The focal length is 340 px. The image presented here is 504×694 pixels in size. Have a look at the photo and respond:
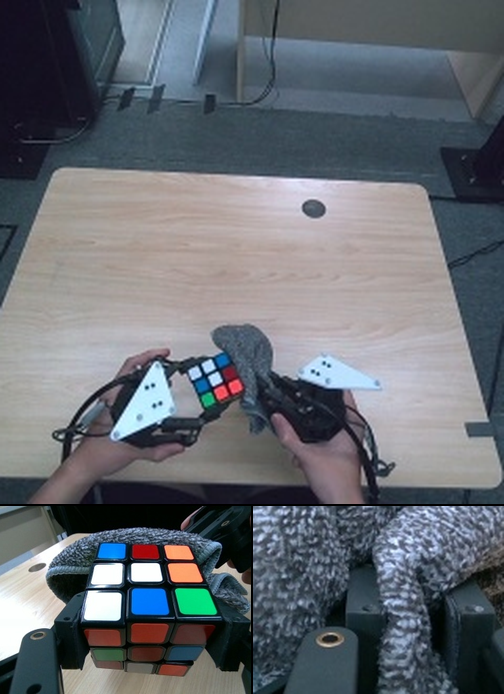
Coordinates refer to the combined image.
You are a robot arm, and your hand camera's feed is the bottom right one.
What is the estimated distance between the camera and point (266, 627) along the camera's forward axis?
7.7cm

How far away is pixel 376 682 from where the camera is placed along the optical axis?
77 mm

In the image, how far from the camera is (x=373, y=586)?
0.084 metres

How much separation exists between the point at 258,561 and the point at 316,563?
0.013 m

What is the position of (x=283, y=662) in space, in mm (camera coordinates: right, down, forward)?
(-22, 14, 82)

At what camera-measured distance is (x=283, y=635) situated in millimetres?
79

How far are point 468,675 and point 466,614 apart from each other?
0.015 m

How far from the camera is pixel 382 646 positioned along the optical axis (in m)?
0.076

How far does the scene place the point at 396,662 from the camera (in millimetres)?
74

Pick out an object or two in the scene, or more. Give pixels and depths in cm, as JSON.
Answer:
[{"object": "cloth", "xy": [376, 519], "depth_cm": 8.5}]

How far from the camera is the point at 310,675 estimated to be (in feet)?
0.198

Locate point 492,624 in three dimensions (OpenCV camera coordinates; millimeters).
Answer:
(25, 5, 76)

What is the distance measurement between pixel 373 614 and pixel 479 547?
3.2 centimetres

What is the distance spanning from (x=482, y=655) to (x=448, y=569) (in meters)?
0.021

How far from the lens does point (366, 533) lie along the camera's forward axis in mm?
86
